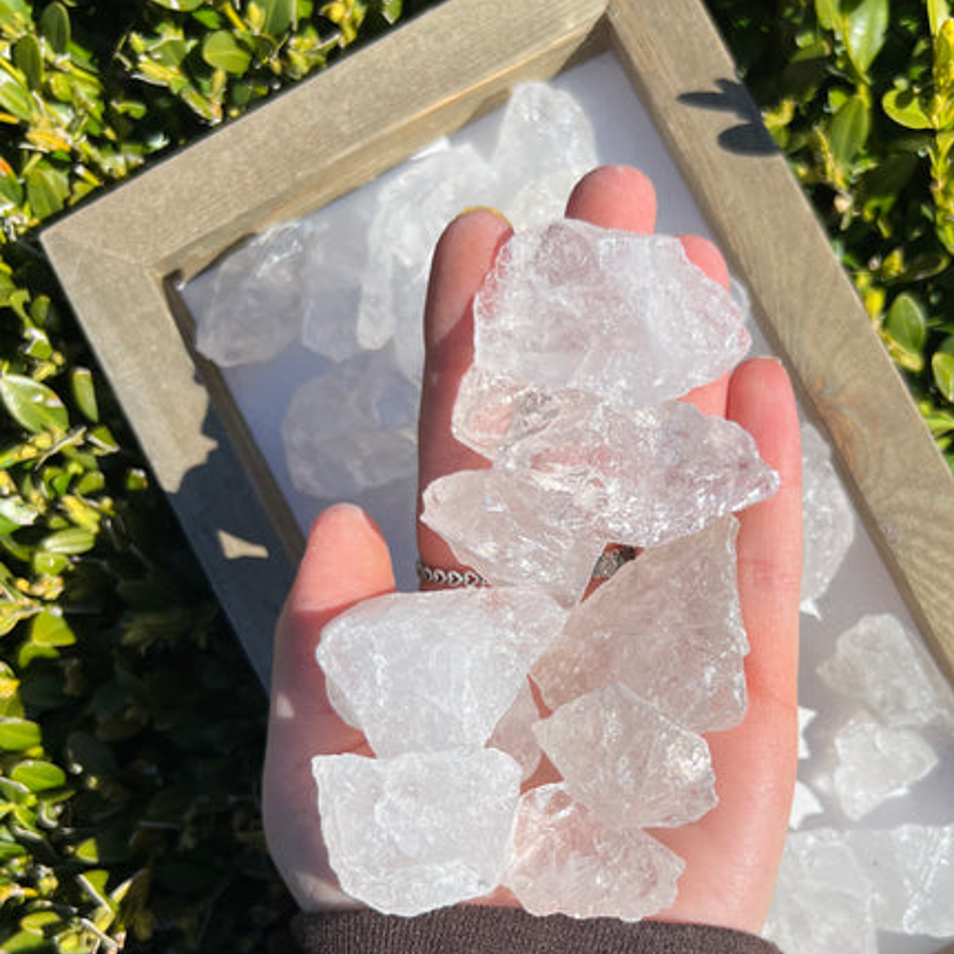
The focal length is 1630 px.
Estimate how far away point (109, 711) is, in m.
0.425
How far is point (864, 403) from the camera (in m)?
0.386
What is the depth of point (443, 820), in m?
0.336
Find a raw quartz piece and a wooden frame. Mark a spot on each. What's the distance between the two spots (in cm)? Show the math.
Raw quartz piece: pixel (640, 468), depth ≈ 36.0 cm
Wooden frame: pixel (833, 379), depth ≈ 38.7 cm
Gap across the image ≈ 5.2 cm
Depth gap = 38.7 − 36.0 = 2.7 cm
Distance = √(gap across the image² + depth gap²) = √(5.2² + 2.7²) = 5.9 cm
